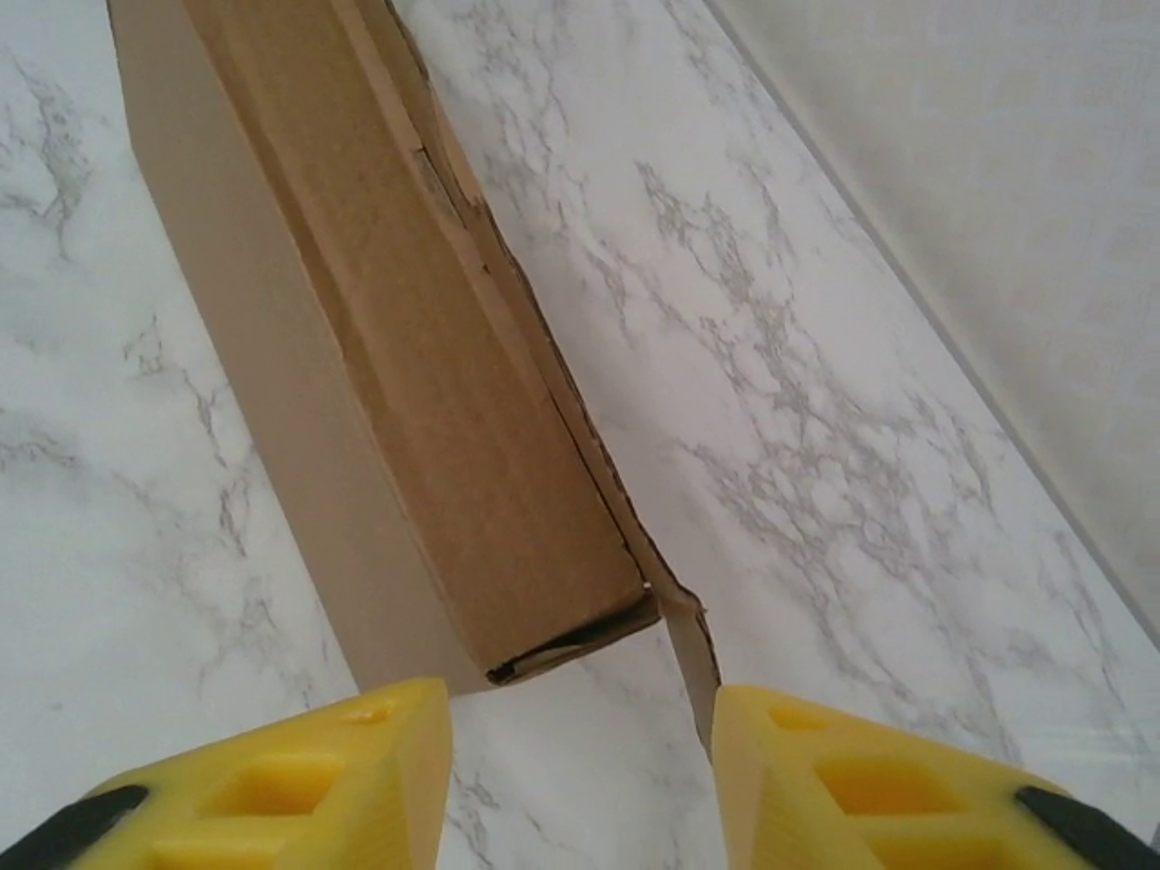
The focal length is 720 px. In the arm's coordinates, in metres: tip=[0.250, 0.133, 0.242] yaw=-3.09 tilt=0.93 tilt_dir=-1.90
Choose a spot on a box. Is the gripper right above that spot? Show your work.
Box: pixel (356, 218)
Where the gripper would land: (330, 738)
Offset right in the image ≈ -0.033 m (measured parallel to the ground, though from here the point appears right of the landing spot)
Offset up in the image ≈ 0.111 m
Image right, in the arm's axes = (cos(yaw), sin(yaw)) = (cos(-3.09), sin(-3.09)) = (-0.999, -0.052)
Image up, in the arm's axes = (-sin(yaw), cos(yaw)) = (0.052, -0.999)
Move = offset right × image right + offset up × image up = -0.033 × (-0.999, -0.052) + 0.111 × (0.052, -0.999) = (0.039, -0.109) m
Target = tip + move = (0.250, 0.133) + (0.039, -0.109) = (0.289, 0.024) m
Distance to move = √(0.039² + (-0.109)²) = 0.116 m
Lined up (within 0.02 m)? 0.116 ≥ 0.02, so no
